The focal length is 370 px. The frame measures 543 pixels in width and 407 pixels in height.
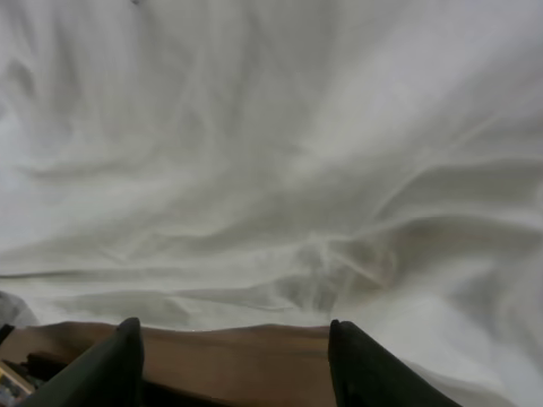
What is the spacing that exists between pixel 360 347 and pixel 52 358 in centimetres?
50.3

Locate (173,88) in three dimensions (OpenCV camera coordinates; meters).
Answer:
(-0.032, -0.038, 0.119)

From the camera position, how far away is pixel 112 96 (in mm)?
131

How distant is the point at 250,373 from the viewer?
0.231 m

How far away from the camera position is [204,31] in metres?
0.102

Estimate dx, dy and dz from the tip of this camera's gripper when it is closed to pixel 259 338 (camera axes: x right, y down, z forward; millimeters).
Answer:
(1, 39, 105)

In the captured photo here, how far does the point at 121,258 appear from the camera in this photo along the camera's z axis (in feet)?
0.661

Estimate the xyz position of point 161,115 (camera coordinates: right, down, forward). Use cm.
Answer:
(-3.9, -3.1, 12.8)

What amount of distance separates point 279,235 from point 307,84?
0.199 ft

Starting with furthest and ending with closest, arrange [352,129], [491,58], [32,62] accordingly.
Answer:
[32,62], [352,129], [491,58]

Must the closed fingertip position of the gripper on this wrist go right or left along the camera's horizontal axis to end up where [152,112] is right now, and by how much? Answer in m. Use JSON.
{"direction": "left", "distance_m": 0.035}

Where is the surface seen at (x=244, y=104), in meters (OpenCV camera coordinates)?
(-0.008, -0.030, 0.113)

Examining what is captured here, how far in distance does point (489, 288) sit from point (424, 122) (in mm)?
60

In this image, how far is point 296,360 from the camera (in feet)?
0.647

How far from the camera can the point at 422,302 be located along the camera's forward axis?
5.25 inches

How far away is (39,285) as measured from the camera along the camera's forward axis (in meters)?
0.280

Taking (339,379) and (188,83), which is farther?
(188,83)

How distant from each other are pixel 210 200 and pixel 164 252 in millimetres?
53

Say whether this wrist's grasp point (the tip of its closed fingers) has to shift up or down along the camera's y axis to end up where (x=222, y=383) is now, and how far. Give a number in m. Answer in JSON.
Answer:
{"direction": "down", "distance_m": 0.095}

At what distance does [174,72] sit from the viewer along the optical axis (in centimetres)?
11.5

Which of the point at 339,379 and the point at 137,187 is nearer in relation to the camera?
the point at 339,379

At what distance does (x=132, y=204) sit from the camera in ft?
0.547

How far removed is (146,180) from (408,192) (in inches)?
4.04

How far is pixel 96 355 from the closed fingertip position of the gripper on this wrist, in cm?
3.8

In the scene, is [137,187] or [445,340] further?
[137,187]

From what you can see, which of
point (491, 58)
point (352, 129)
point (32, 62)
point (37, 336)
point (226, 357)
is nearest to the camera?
point (491, 58)

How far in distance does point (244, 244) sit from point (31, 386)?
0.466 meters
